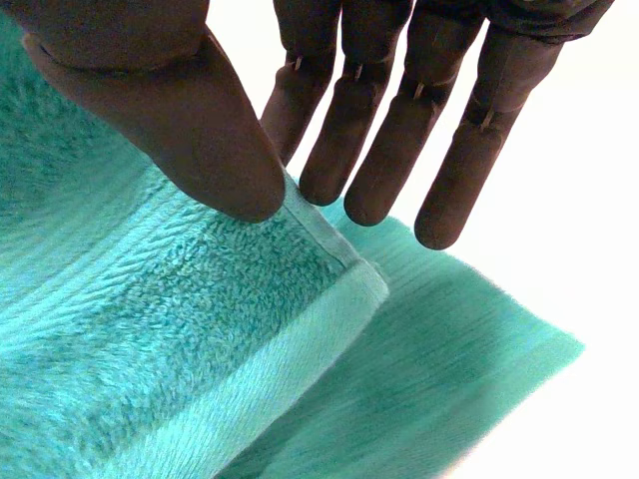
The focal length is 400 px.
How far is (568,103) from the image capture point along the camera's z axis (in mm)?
495

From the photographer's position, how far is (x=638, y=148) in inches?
15.35

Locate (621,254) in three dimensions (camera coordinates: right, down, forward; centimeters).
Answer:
(18.3, 1.1, 23.3)

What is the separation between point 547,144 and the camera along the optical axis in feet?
1.258

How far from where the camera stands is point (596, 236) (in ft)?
0.817

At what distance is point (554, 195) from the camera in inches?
11.44

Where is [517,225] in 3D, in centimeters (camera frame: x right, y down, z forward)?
(13.1, -0.7, 25.5)

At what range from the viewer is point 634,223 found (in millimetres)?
264

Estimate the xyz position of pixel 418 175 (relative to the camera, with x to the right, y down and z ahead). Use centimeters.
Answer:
(8.6, -5.1, 32.9)

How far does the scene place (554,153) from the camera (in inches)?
14.43

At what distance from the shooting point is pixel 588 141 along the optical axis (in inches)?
15.71

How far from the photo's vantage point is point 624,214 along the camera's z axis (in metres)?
0.274
